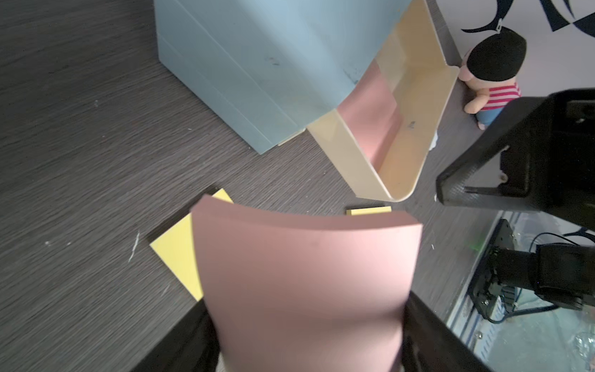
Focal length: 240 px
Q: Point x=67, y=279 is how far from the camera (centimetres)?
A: I'd say 19.7 centimeters.
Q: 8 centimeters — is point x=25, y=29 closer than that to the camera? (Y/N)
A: N
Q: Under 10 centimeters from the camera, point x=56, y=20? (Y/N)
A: N
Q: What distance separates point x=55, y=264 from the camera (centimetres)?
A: 19.5 centimeters.
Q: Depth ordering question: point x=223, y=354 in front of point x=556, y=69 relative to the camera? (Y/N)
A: Y
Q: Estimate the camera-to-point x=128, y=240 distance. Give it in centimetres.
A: Its depth is about 21.6 centimeters.
